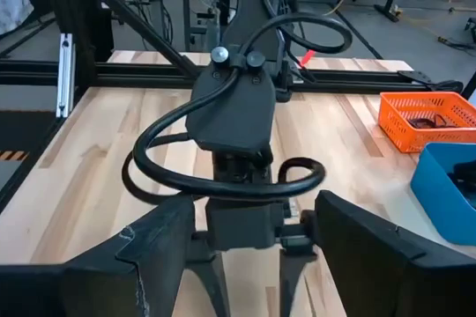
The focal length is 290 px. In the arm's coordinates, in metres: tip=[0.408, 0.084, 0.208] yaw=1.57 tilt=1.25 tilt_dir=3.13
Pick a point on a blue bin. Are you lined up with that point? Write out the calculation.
Blue bin: pixel (467, 225)
Going straight down, the gripper lands: below the picture
Offset right in the picture ≈ 0.259 m
Offset up in the picture ≈ 0.125 m
Picture right, in the arm's axes = (cos(yaw), sin(yaw)) = (cos(1.57), sin(1.57)) = (0.001, 1.000)
Picture up, in the arm's axes = (-sin(yaw), cos(yaw)) = (-1.000, 0.001)
Move = offset right × picture right + offset up × picture up = 0.259 × (0.001, 1.000) + 0.125 × (-1.000, 0.001) = (-0.125, 0.259) m
Goal = tip + move = (0.408, 0.084) + (-0.125, 0.259) = (0.283, 0.343) m
Length of the move = √((-0.125)² + 0.259²) = 0.288 m
Lined up (within 0.02 m)? 0.288 ≥ 0.02, so no
